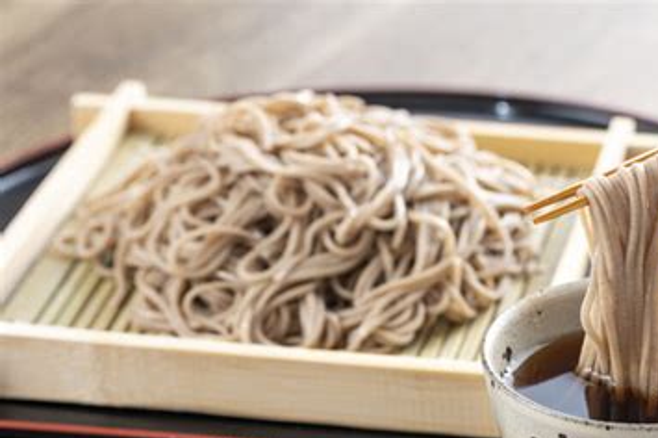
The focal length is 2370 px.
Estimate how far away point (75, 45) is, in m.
1.096
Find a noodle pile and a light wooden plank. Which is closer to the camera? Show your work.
Noodle pile: at (310, 225), depth ≈ 80.6 cm
Light wooden plank: at (482, 132), depth ≈ 88.8 cm
Comparison: 80.6 < 88.8
Answer: noodle pile
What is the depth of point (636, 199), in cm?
61.5
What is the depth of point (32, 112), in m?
1.008
